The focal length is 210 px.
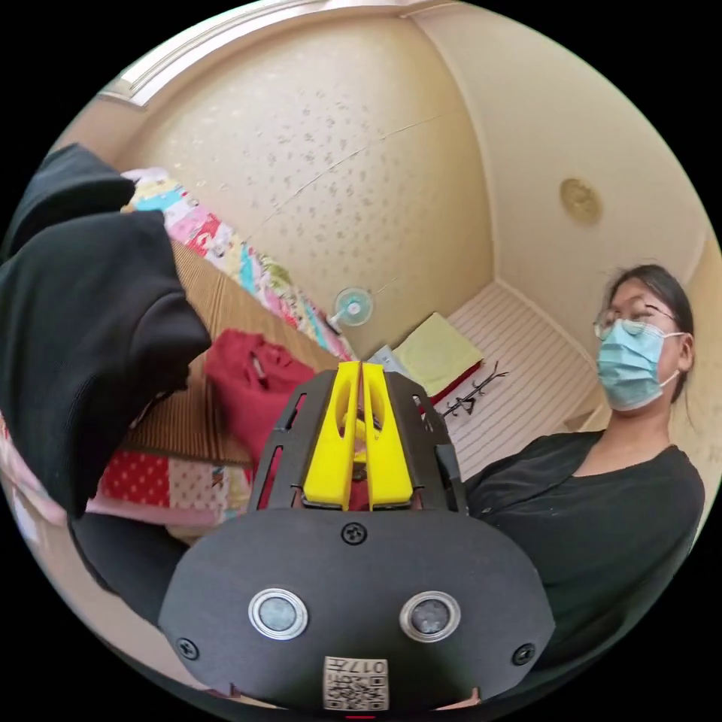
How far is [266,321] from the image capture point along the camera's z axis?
1079 mm

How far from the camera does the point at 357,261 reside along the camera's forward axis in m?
2.220

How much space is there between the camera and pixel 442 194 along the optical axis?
192.6 centimetres

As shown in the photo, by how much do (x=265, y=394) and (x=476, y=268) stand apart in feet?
12.531

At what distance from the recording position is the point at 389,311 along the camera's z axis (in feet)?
9.912

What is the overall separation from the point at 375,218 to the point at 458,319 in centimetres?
243.4

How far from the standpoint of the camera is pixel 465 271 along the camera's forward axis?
10.043 ft

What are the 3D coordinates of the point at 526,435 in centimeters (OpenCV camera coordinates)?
(240.3, 96.7, 250.6)

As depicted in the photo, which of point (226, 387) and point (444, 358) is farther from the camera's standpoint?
point (444, 358)

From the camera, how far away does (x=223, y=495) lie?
13.41 inches

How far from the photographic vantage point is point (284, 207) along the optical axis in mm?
1480

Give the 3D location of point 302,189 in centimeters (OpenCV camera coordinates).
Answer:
(-54.0, -158.7, 142.7)

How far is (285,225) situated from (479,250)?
2.943 meters

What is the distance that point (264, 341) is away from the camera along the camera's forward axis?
2.944ft

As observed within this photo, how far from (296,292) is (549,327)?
157.73 inches

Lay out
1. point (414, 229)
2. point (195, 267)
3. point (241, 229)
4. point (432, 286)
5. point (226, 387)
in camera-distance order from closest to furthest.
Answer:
point (226, 387) < point (195, 267) < point (241, 229) < point (414, 229) < point (432, 286)

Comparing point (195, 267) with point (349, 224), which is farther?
point (349, 224)

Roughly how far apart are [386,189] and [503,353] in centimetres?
292.9

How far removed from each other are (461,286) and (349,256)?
217.6 cm

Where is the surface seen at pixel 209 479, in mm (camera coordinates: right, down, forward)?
(-313, 222, 328)

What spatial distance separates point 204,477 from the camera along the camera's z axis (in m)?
0.320

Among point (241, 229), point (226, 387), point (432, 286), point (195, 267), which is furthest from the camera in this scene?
point (432, 286)

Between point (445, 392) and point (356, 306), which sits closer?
point (356, 306)
